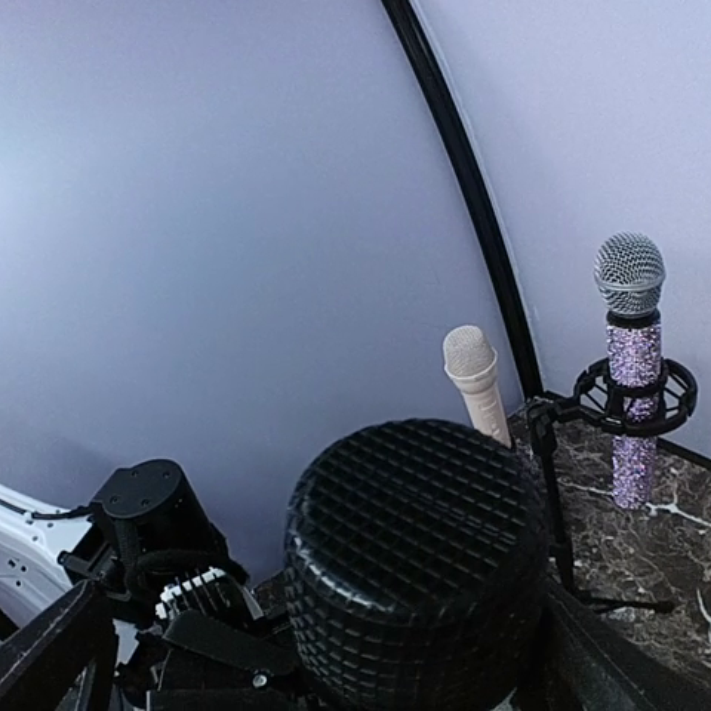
When the beige microphone located at <468, 354> is the comparison point, does the glittering microphone located at <630, 270> sit farther from the camera or closer to it? Format: JSON -> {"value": "closer"}
Sideways direction to move the gripper toward the beige microphone located at <468, 354>? Format: JSON -> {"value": "right"}
which direction does the beige microphone located at <468, 354> need to be dragged to reach the glittering microphone located at <630, 270>, right or left? Format: JSON -> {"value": "right"}
As seen in this image, should the gripper go down or up to get clear of the glittering microphone located at <630, 270>? Format: JSON -> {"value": "down"}
